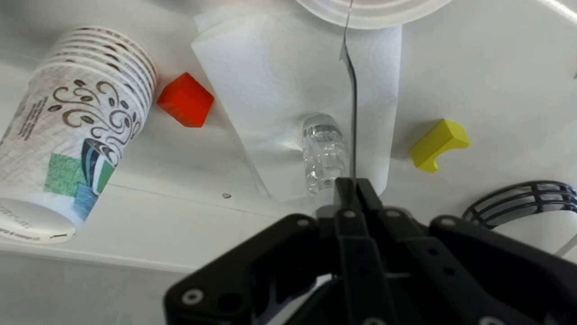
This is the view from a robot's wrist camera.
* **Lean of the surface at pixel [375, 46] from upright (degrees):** 79
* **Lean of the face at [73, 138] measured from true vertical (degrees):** 6
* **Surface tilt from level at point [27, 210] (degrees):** 8
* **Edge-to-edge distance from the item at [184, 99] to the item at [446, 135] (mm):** 246
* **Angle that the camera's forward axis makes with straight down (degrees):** 50
